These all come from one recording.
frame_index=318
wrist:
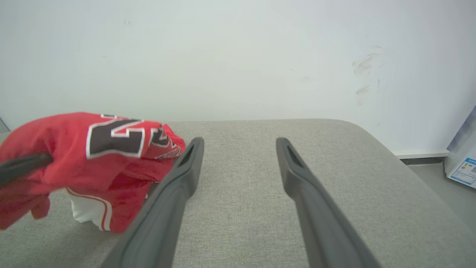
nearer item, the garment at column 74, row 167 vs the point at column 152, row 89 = The garment at column 74, row 167.
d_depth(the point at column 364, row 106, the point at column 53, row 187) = 19.9 in.
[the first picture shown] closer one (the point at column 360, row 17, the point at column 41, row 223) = The point at column 41, row 223.
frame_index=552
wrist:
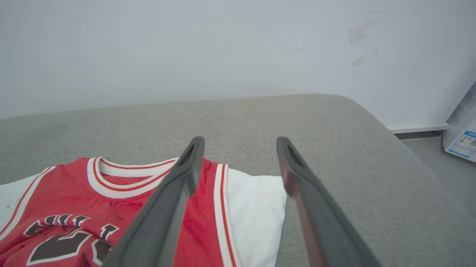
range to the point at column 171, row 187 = 2.9 in.
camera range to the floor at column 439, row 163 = 25.3 in.
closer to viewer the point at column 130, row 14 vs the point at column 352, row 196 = The point at column 352, row 196.
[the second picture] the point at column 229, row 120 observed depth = 14.7 in.
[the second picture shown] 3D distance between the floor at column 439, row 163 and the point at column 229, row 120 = 32.9 in.
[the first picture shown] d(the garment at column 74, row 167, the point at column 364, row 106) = 31.3 in.
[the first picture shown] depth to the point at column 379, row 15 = 20.1 in.
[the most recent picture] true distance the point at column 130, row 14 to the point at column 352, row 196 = 25.4 in.
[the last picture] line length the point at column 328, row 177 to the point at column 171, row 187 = 9.7 in.
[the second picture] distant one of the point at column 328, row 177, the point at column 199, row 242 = The point at column 328, row 177.
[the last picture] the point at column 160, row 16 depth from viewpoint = 19.1 in.
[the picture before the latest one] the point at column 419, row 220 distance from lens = 9.5 in.
